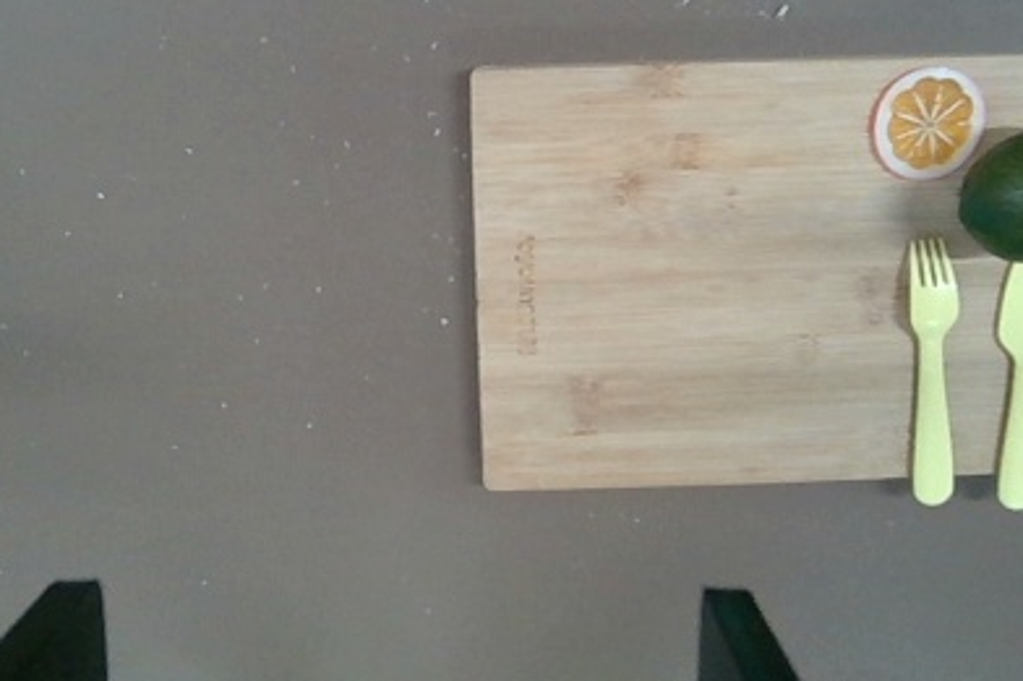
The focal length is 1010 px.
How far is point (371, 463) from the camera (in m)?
0.586
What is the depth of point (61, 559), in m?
0.604
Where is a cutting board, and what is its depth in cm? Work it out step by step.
Pixel: (695, 228)
Edges: (792, 60), (802, 477)
Size in pixels = √((802 - 792)² + (477 - 60)²) = 417 px
Physical size ≈ 23.5 cm
Distance = focal length × physical size / size in pixels = 1010 × 23.5 / 417 = 56.9 cm
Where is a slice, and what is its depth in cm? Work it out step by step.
Pixel: (927, 116)
Edges: (872, 122), (985, 122)
Size in pixels = 985 - 872 = 113 px
Physical size ≈ 5.7 cm
Distance = focal length × physical size / size in pixels = 1010 × 5.7 / 113 = 50.9 cm
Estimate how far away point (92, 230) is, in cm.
54.7
